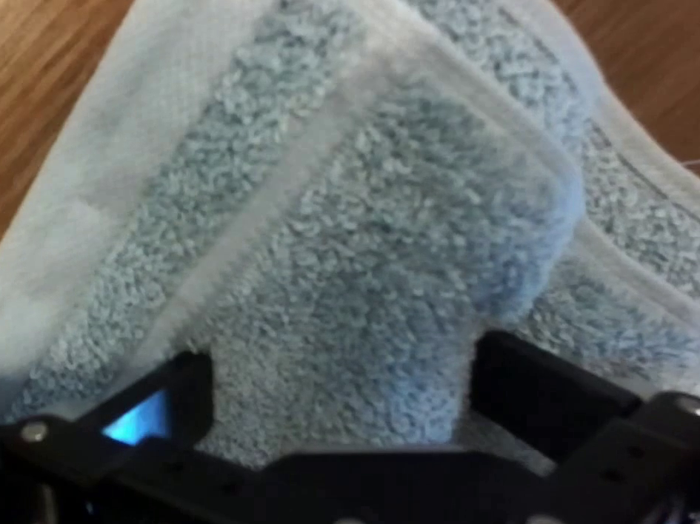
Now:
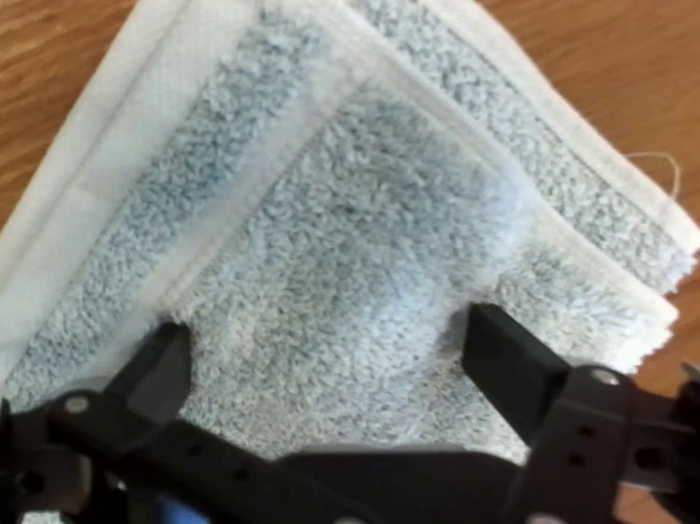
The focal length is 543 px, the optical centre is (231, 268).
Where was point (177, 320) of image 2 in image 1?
moved
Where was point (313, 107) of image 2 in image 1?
moved
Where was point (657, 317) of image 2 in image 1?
out of view
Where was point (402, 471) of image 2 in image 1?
on the gripper
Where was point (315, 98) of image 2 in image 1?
moved
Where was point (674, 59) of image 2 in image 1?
out of view
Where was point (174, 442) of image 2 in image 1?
on the gripper
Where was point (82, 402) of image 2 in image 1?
on the gripper
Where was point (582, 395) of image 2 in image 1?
on the gripper
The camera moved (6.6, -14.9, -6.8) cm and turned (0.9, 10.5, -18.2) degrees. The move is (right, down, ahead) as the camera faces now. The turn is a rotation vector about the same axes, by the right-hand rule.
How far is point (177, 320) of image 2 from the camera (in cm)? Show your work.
Same point in image 1: it moved, so can't triangulate
Depth by eye ~ 14.4 cm
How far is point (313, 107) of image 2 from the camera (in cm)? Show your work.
Same point in image 1: it moved, so can't triangulate
Depth by eye ~ 12.8 cm
